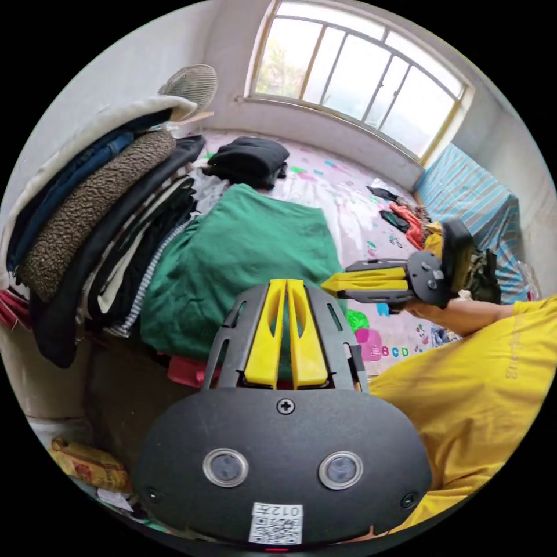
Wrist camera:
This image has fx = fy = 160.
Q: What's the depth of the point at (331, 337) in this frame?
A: About 7.7 centimetres.
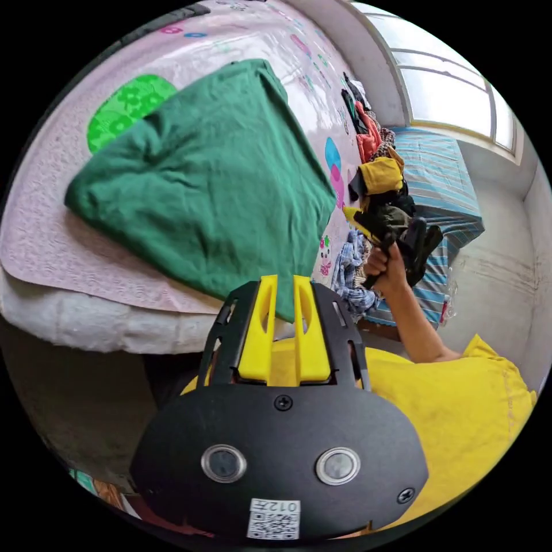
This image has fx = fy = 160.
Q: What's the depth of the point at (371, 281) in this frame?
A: About 31.1 centimetres.
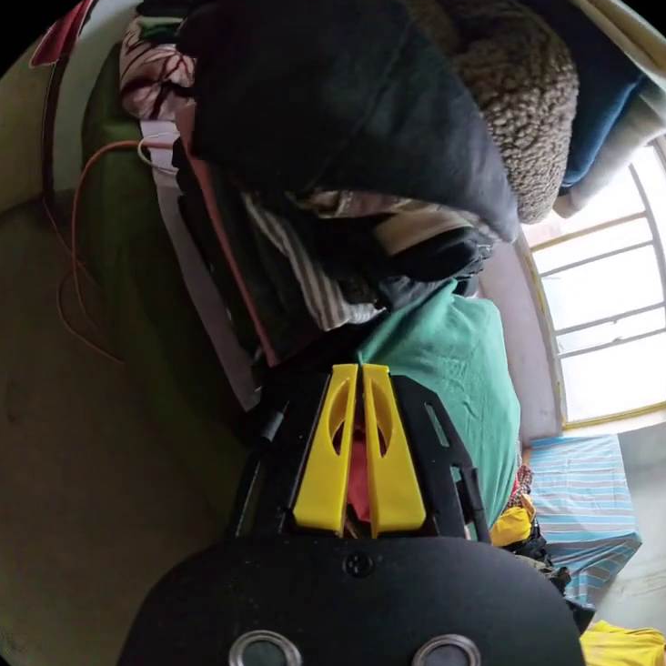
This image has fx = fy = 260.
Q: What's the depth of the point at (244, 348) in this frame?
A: About 41.2 centimetres.
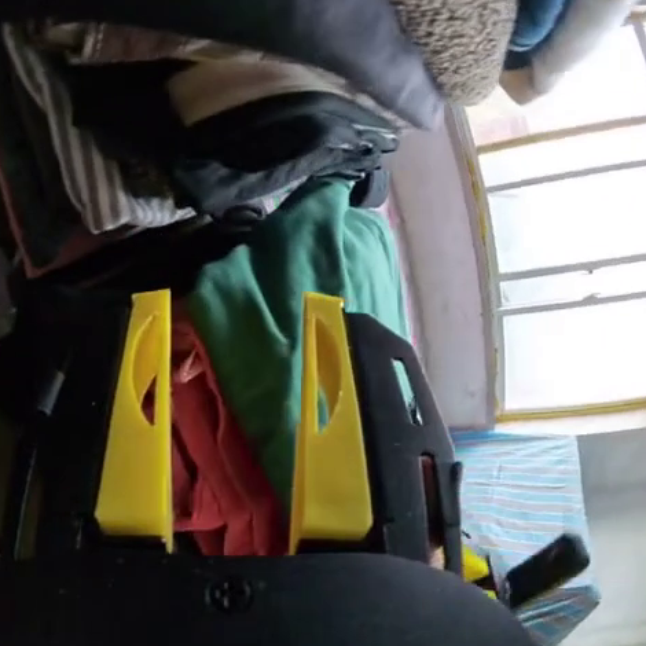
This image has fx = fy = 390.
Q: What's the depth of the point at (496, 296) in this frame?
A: About 241.0 centimetres.
